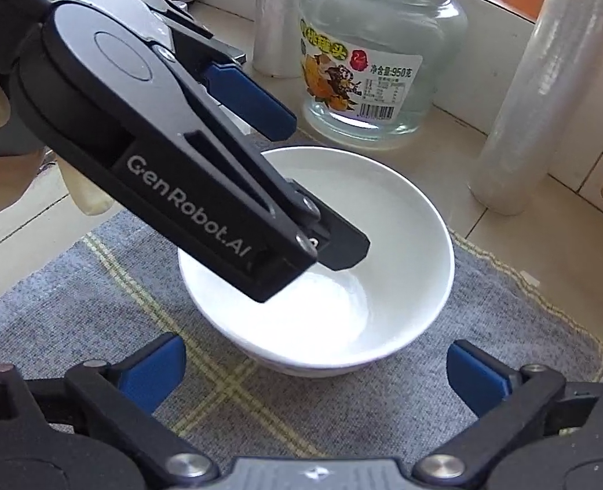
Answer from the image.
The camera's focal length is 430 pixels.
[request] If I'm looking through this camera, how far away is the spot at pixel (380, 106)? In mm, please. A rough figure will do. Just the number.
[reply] 269
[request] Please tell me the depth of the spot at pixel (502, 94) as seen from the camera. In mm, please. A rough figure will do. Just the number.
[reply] 300
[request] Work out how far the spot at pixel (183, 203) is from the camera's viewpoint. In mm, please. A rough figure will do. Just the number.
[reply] 93
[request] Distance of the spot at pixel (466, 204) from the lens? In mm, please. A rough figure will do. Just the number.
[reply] 275
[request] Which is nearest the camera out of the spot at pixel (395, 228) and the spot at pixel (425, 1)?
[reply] spot at pixel (395, 228)
